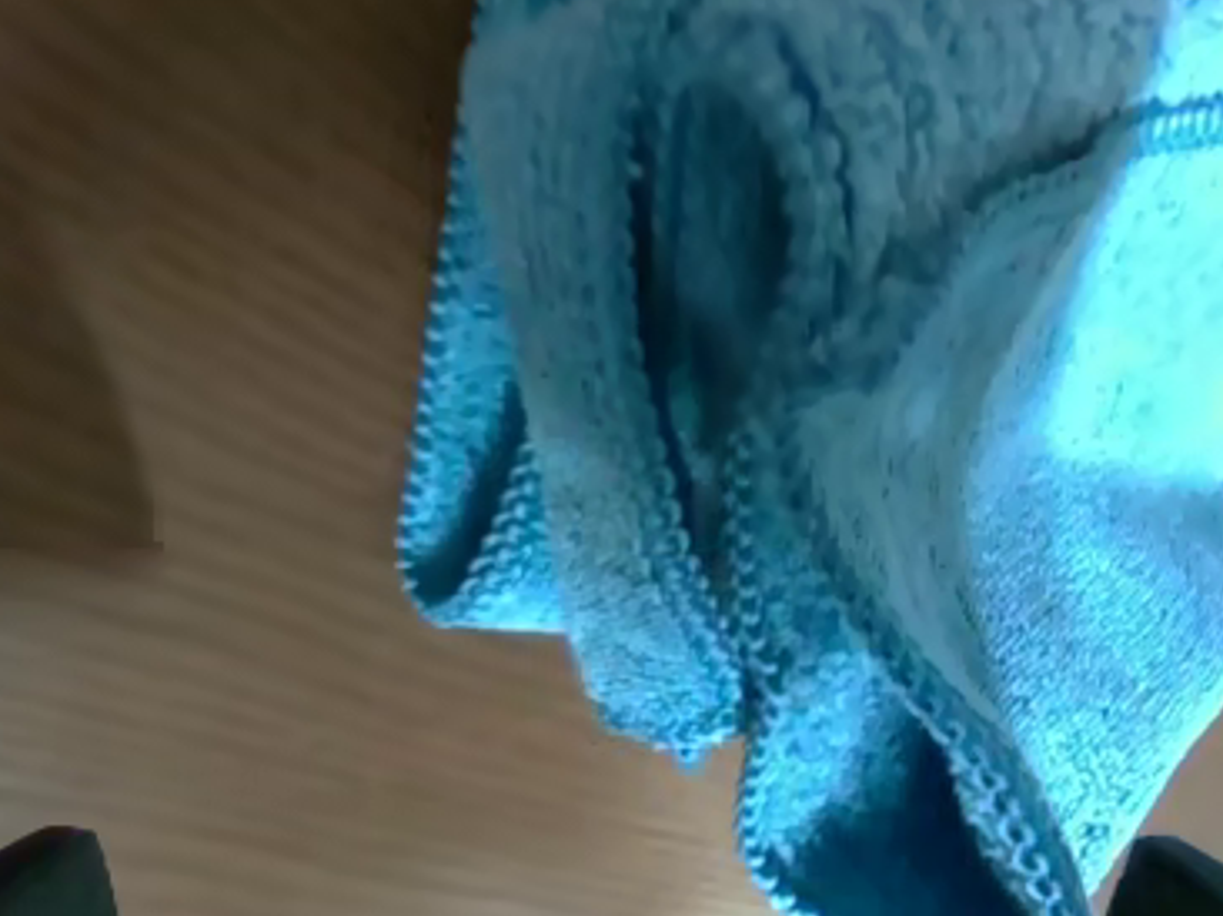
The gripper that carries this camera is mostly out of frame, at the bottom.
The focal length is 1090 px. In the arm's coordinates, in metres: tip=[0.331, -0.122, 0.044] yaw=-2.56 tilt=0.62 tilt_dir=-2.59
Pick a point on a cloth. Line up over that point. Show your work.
Cloth: pixel (907, 155)
Where the gripper would land: (335, 609)
Error right in the picture ≈ 0.030 m
Error up in the picture ≈ 0.059 m
Picture right, in the arm's axes = (cos(yaw), sin(yaw)) = (cos(-2.56), sin(-2.56)) = (-0.836, -0.549)
Picture up, in the arm's axes = (-sin(yaw), cos(yaw)) = (0.549, -0.836)
Move = error right * picture right + error up * picture up = 0.030 * (-0.836, -0.549) + 0.059 * (0.549, -0.836) = (0.007, -0.066) m
Target = tip + move = (0.331, -0.122) + (0.007, -0.066) = (0.338, -0.188) m
Distance to move = sqrt(0.007^2 + (-0.066)^2) = 0.066 m
Already lined up (within 0.02 m)? 0.066 >= 0.02, so no
